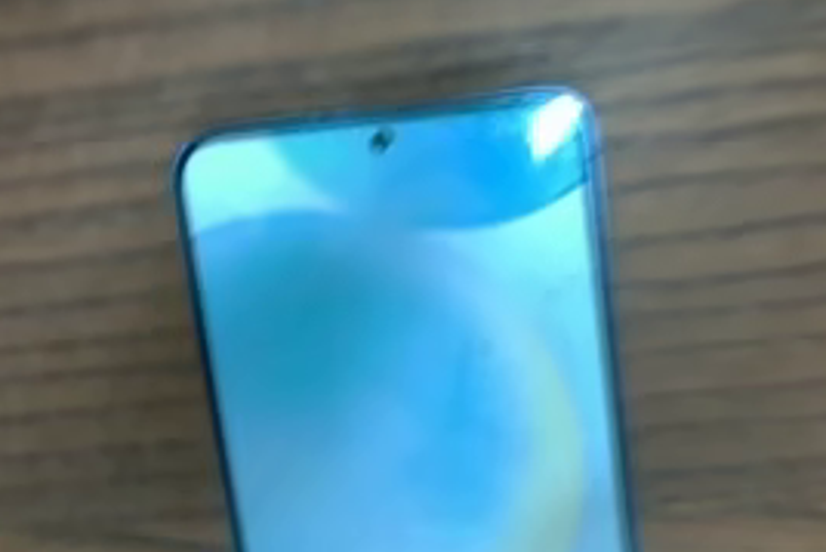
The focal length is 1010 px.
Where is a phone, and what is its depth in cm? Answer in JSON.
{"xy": [423, 457], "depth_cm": 18.8}
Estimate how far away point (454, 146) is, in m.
0.179
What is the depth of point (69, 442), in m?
0.188
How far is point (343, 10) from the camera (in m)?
0.182
